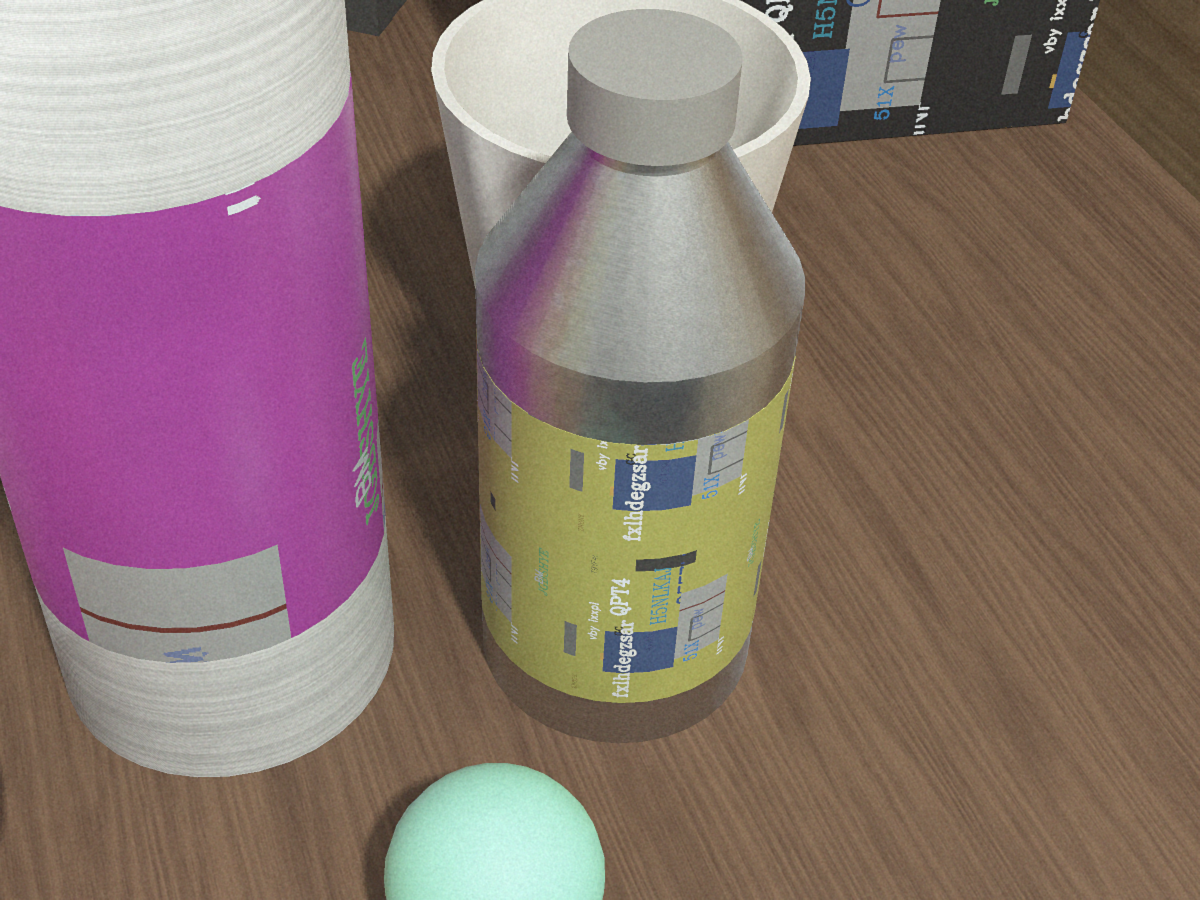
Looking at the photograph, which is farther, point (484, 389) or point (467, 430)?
point (467, 430)

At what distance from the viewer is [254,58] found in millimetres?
246

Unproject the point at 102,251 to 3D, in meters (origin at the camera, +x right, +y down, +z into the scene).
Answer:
(-0.078, -0.031, 0.256)

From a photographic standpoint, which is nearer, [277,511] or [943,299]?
[277,511]

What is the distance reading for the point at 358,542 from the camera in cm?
33.6

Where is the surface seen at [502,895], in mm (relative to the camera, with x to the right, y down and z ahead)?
(-18, 81, 296)

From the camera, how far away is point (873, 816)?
0.355 metres

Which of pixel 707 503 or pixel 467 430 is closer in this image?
pixel 707 503

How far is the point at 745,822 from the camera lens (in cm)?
35.3

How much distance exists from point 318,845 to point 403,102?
289 millimetres

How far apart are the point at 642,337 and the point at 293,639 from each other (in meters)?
0.102

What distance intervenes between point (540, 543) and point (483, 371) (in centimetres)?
3.8

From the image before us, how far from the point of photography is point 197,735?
0.345 m

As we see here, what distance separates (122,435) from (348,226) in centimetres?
5.4

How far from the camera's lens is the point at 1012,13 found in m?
0.521

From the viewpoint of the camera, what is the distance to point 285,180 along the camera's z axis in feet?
0.867

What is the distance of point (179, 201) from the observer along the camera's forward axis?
253 millimetres

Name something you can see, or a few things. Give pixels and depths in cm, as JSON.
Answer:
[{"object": "bottle", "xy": [632, 392], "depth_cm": 29.2}]
